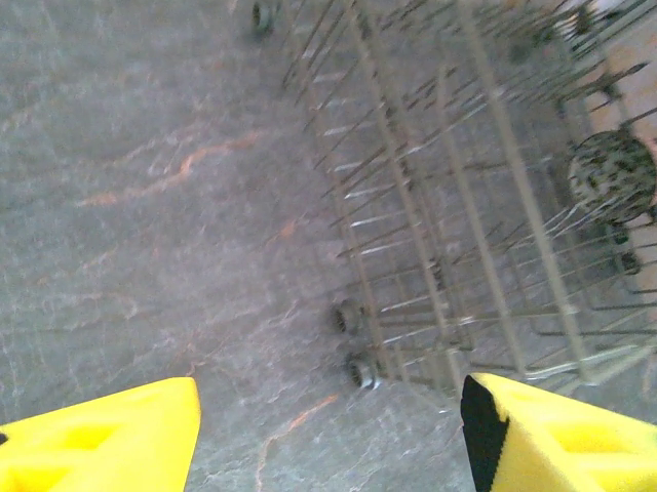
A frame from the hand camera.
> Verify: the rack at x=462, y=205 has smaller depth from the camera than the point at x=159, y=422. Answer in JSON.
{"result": false}
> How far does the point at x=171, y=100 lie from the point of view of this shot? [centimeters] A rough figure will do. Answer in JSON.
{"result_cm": 39}
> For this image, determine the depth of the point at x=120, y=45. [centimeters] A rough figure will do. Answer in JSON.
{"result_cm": 38}
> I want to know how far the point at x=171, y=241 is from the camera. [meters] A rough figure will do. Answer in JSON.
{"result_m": 0.36}
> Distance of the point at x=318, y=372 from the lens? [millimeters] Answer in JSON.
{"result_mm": 385}
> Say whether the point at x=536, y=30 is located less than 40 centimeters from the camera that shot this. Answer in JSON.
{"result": false}
